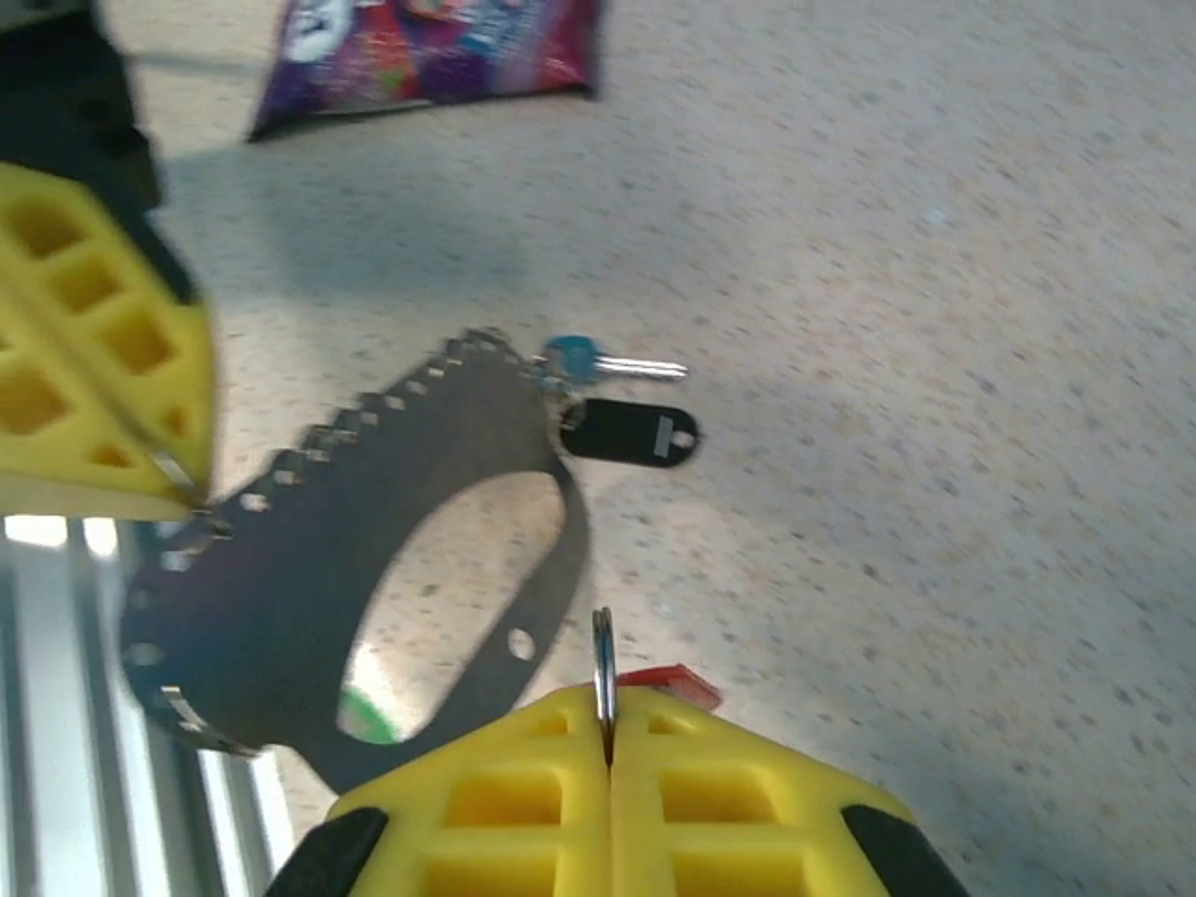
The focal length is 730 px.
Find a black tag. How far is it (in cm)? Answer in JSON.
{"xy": [617, 430], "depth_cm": 24.8}
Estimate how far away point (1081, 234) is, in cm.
25.4
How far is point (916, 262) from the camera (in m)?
0.259
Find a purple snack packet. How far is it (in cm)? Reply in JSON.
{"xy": [350, 55], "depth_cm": 31.9}
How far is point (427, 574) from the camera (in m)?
0.240
